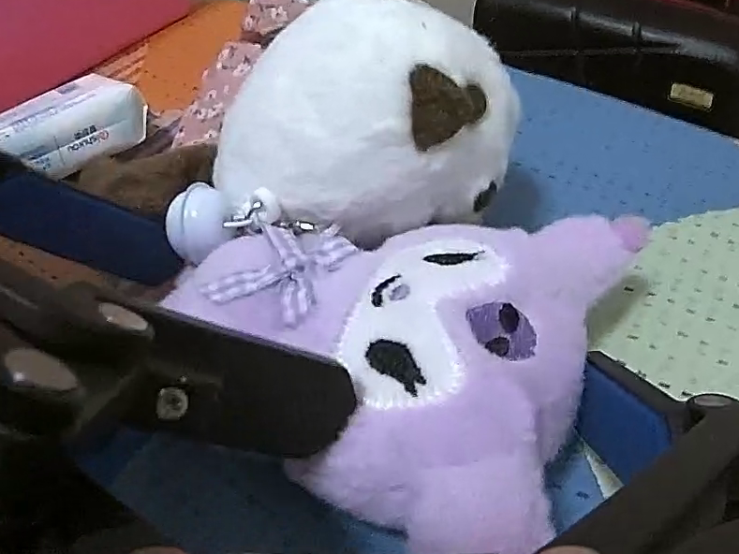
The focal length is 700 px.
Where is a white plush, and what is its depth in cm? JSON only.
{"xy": [317, 129], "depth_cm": 15.9}
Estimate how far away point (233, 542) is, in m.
0.133
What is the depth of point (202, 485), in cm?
14.4
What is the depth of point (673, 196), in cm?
22.7
